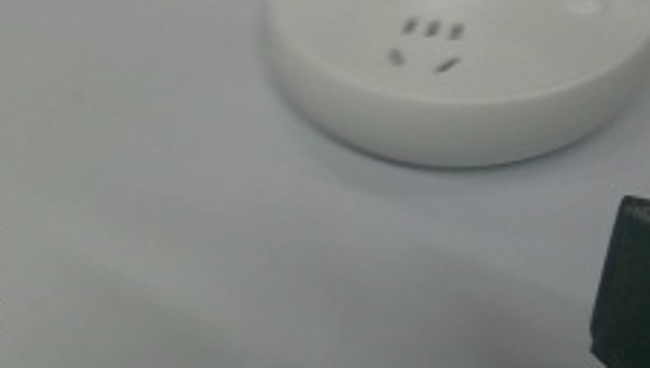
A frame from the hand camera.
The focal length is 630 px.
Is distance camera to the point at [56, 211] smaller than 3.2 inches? No.
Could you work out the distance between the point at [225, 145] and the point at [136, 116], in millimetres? 36 millimetres.
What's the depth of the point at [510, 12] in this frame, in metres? 0.188 metres.
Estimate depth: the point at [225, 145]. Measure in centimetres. 19.9 centimetres.
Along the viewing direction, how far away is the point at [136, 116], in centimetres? 20.9 centimetres.
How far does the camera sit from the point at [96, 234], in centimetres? 17.7 centimetres.
